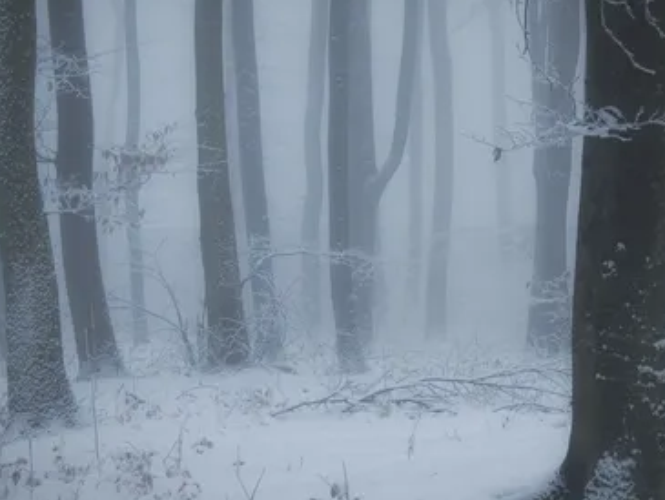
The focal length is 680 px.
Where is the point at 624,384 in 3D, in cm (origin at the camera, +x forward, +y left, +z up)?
(428, -186, -85)

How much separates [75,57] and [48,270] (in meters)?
3.57

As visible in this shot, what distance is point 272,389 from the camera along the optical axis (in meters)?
9.12

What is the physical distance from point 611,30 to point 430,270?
18.6 meters

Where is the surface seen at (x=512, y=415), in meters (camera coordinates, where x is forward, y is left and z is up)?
(7.59, -2.03, -1.85)

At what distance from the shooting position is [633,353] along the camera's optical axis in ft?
13.9

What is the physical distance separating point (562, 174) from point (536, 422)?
6213mm

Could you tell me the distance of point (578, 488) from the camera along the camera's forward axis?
4.49 metres

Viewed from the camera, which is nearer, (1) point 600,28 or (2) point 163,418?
(1) point 600,28

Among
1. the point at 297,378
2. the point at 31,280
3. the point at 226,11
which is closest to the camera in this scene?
the point at 31,280

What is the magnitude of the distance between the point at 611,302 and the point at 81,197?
7.82 metres

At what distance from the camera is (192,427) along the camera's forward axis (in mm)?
7470

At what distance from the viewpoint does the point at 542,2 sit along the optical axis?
1643 cm

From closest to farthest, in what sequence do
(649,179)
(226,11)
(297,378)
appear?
(649,179) < (297,378) < (226,11)

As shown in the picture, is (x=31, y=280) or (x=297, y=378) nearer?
(x=31, y=280)

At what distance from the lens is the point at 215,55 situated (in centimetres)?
1089

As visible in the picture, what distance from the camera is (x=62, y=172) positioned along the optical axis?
10.3 meters

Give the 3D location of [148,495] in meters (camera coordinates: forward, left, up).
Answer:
(5.70, 1.49, -1.99)

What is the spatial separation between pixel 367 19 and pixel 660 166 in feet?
30.1

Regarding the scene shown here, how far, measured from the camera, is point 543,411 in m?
7.72

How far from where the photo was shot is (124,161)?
409 inches

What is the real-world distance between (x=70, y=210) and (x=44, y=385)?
2.82 meters

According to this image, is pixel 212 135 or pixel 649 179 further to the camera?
pixel 212 135
